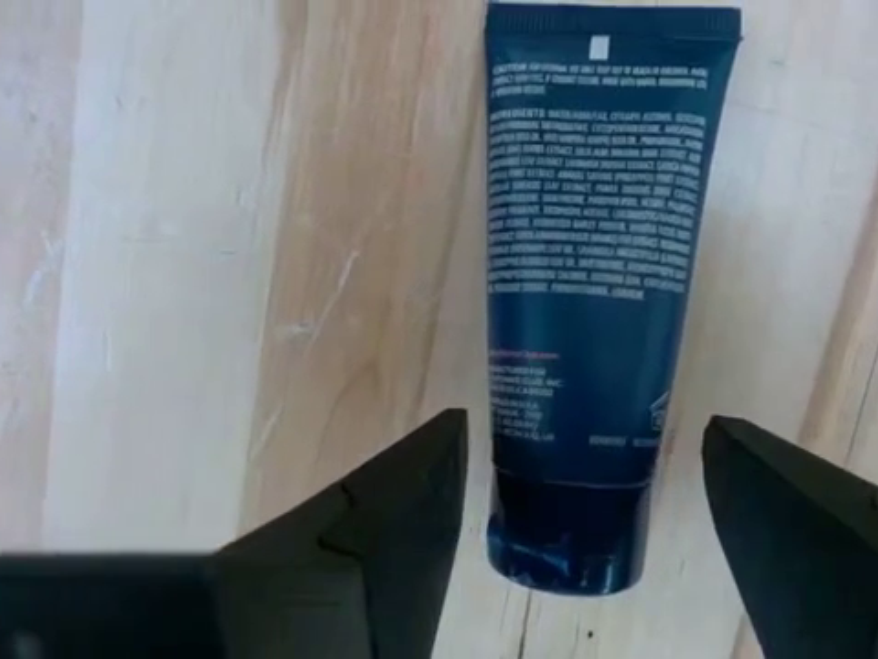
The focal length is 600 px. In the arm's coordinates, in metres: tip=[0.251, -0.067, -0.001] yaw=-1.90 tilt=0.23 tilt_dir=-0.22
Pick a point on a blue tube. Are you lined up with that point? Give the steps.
Blue tube: pixel (608, 74)
Going straight down, the gripper lands at: (587, 433)
Offset right in the image ≈ 0.002 m
Offset up in the image ≈ 0.062 m
Image right, in the arm's axes = (cos(yaw), sin(yaw)) = (cos(-1.90), sin(-1.90)) = (-0.323, -0.946)
Image up, in the arm's axes = (-sin(yaw), cos(yaw)) = (0.946, -0.323)
Move = offset right × image right + offset up × image up = 0.002 × (-0.323, -0.946) + 0.062 × (0.946, -0.323) = (0.058, -0.022) m
New position = tip + move = (0.251, -0.067) + (0.058, -0.022) = (0.309, -0.089) m
Distance to move = √(0.058² + (-0.022)²) = 0.062 m
Lined up (within 0.02 m)? 0.062 ≥ 0.02, so no
